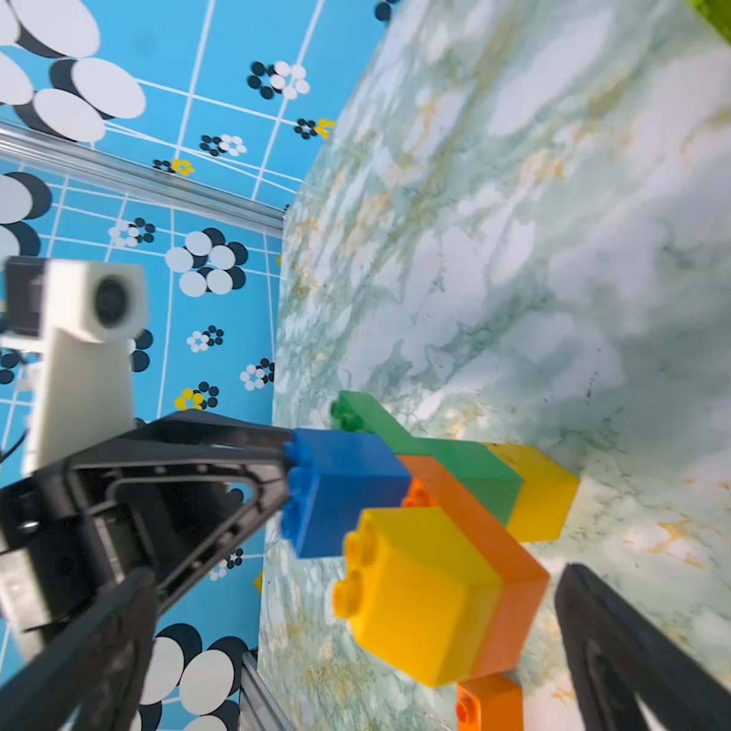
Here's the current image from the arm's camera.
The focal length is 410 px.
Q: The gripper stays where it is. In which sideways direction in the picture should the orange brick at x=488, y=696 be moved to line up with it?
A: left
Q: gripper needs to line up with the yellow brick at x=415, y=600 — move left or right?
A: right
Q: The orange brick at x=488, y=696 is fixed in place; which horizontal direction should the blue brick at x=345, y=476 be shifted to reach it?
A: right
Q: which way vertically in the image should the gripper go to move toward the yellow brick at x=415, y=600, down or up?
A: down
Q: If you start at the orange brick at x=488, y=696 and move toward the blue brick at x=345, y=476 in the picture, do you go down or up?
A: up
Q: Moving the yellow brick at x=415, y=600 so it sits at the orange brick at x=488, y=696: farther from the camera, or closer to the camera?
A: farther
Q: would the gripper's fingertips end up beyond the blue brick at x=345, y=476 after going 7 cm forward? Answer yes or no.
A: yes
